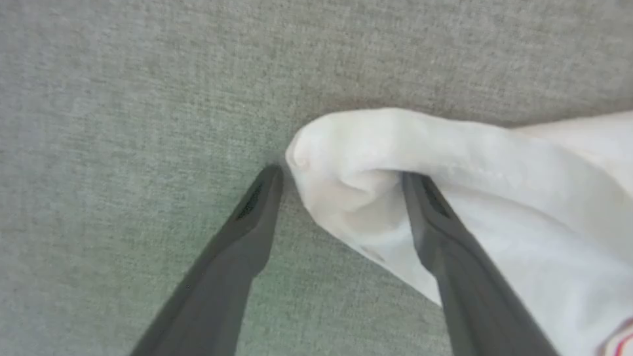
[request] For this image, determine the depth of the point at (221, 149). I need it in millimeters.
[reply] 90 millimeters
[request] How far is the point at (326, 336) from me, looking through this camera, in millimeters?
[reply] 110 millimeters
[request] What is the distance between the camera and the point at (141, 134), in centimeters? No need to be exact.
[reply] 9 centimeters
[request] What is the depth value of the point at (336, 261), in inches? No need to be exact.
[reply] 4 inches
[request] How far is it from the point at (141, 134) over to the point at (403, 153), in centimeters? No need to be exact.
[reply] 7 centimeters
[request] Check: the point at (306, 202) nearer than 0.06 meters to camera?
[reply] no
